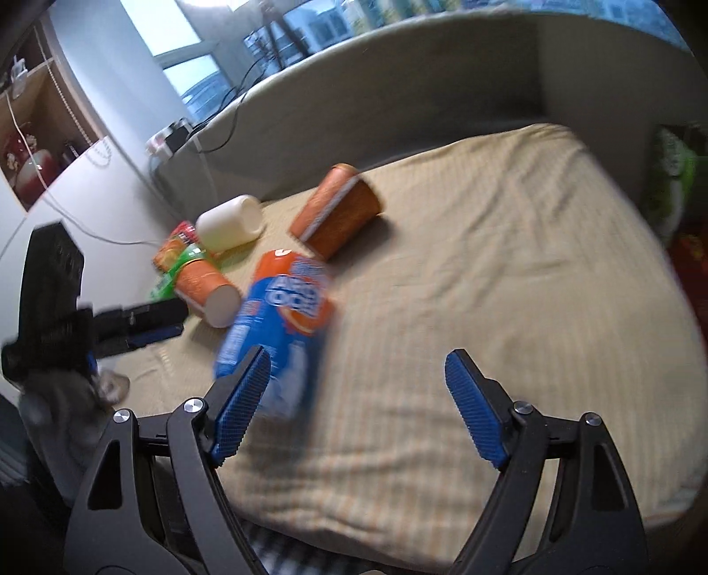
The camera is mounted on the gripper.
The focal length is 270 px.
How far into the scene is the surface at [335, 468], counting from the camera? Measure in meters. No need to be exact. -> 0.14 meters
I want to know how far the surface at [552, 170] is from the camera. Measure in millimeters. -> 215 millimeters
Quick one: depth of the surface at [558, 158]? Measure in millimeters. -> 218 millimeters
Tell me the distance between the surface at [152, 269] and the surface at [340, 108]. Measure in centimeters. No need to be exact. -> 58 centimeters
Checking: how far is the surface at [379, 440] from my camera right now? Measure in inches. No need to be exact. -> 6 inches
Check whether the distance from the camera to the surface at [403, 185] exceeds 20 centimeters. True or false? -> True
